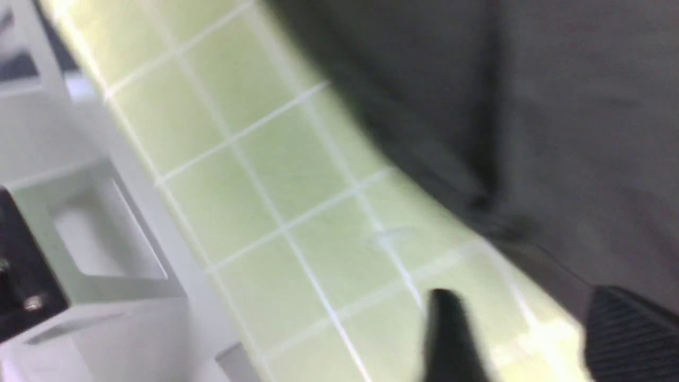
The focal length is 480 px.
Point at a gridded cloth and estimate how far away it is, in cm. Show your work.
Pixel: (326, 244)
Edges: (215, 288), (365, 140)
Apparent size = sqrt((365 - 215)^2 + (288 - 140)^2) = 211 px
True size: about 10.1 cm
Depth = focal length * true size / apparent size = 480 * 10.1 / 211 = 23.0 cm
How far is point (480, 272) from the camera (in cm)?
21.9
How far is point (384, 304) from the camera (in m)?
0.23
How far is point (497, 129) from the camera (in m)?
0.21
